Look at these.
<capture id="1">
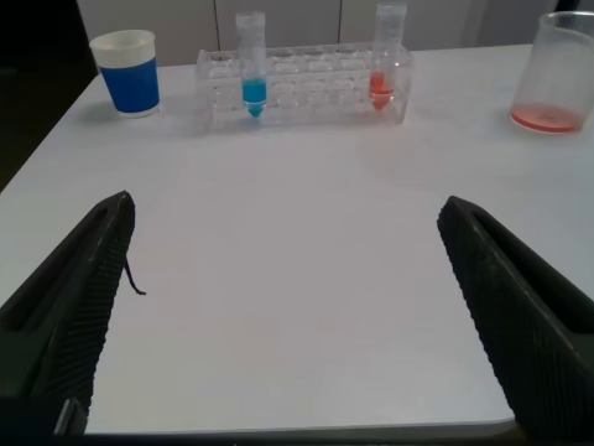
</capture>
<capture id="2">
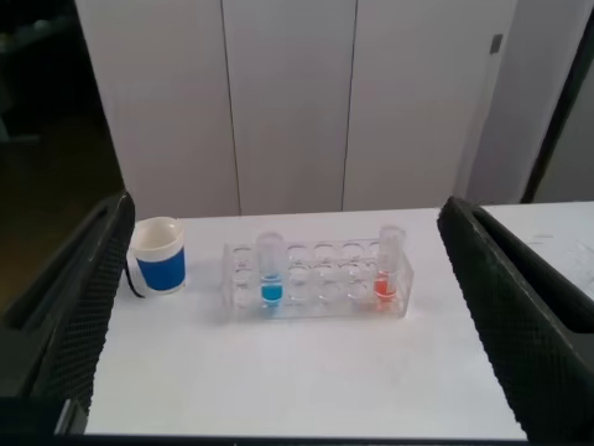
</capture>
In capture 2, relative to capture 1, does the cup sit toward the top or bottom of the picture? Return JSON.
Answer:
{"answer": "bottom"}
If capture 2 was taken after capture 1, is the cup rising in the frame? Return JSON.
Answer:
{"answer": "no"}
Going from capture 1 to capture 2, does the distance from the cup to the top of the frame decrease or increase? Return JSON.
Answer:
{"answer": "increase"}
